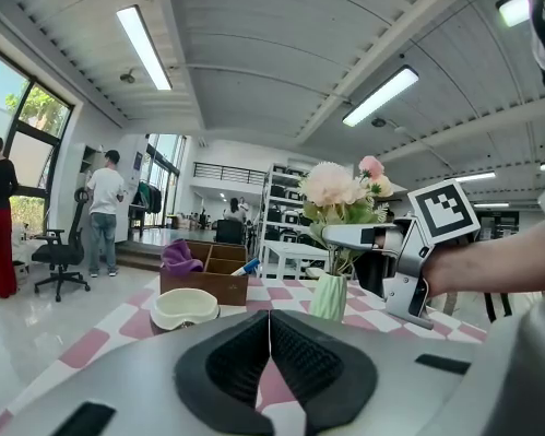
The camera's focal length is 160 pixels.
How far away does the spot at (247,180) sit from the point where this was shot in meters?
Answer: 5.16 m.
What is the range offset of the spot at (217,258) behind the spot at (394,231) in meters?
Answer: 0.25 m.
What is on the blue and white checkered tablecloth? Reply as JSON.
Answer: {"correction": "the checkered tablecloth is pink and white, not blue and white", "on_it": ["vase of flowers", "brown box", "white bowl"]}
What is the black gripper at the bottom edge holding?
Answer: The black gripper at the bottom edge isn't holding anything.
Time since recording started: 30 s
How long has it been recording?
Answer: 30 seconds
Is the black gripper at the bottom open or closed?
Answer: The gripper looks closed, with its two black fingers together.
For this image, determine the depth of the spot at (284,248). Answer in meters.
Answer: 1.69 m.
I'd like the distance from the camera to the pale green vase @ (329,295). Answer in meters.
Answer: 0.22 m.
